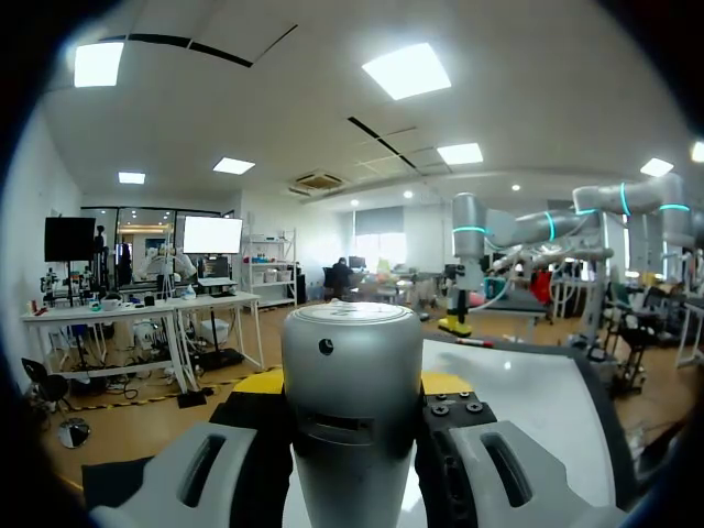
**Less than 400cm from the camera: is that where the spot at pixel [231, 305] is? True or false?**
true

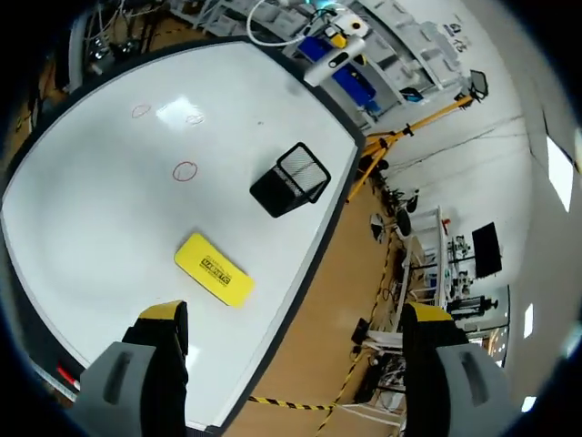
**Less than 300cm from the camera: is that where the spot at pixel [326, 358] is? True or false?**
true

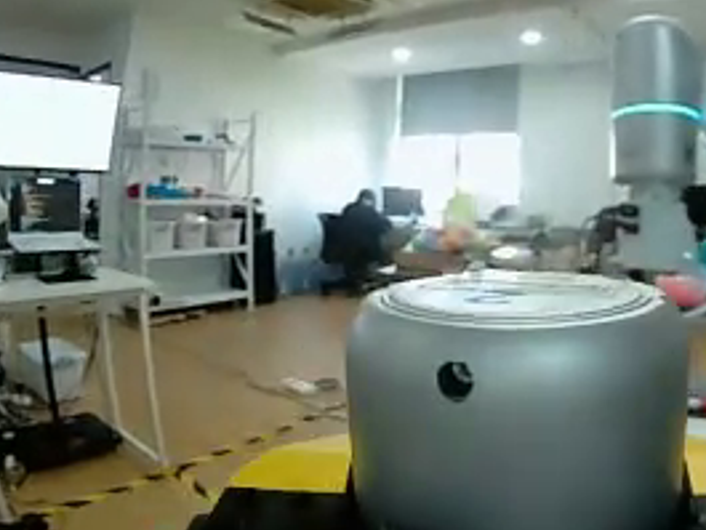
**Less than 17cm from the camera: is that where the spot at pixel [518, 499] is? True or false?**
true

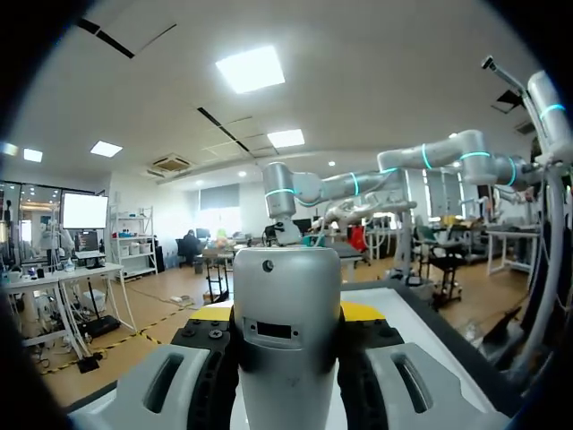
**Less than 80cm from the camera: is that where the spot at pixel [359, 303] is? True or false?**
true

